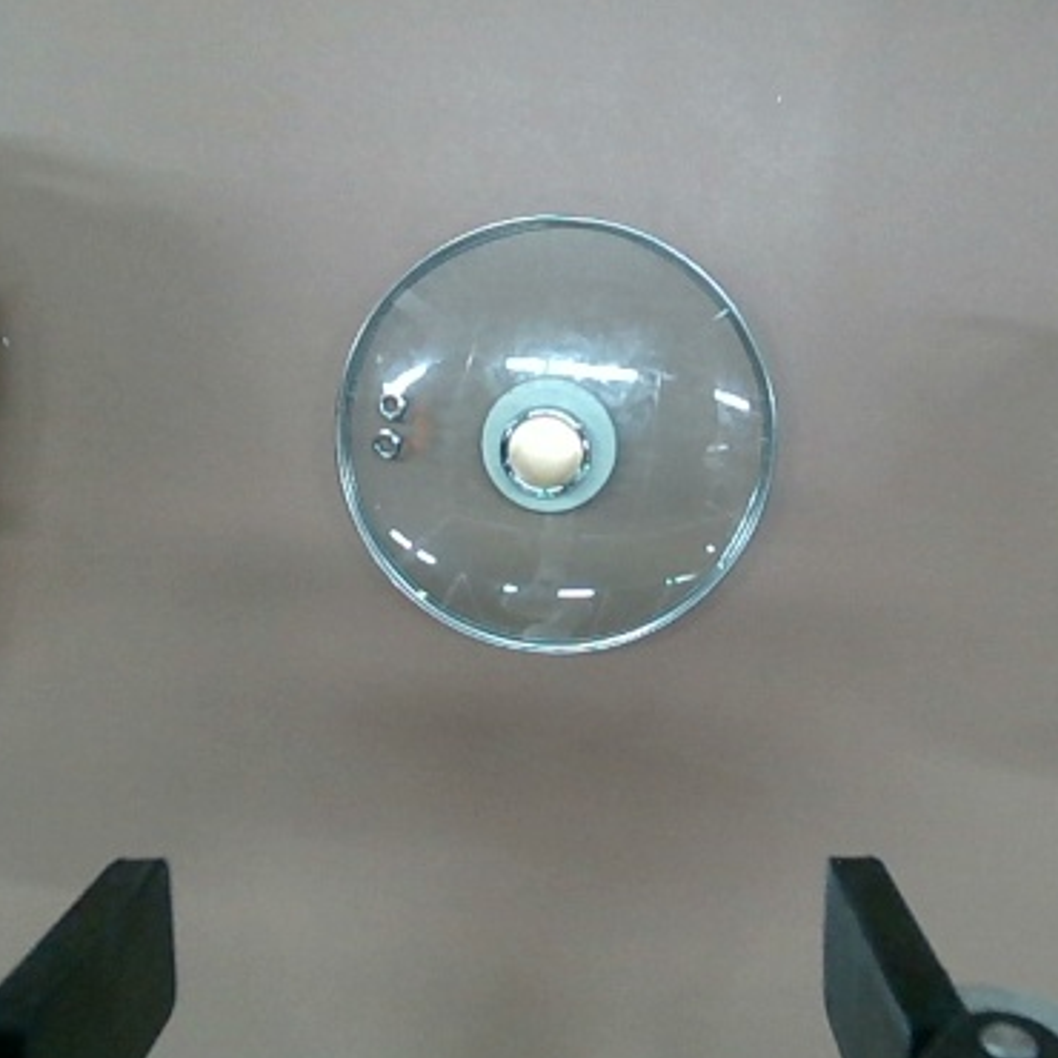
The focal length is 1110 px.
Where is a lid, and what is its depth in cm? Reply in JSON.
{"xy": [553, 438], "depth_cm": 55.3}
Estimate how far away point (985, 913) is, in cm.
62.9
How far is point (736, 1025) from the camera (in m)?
0.642
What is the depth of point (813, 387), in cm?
60.1
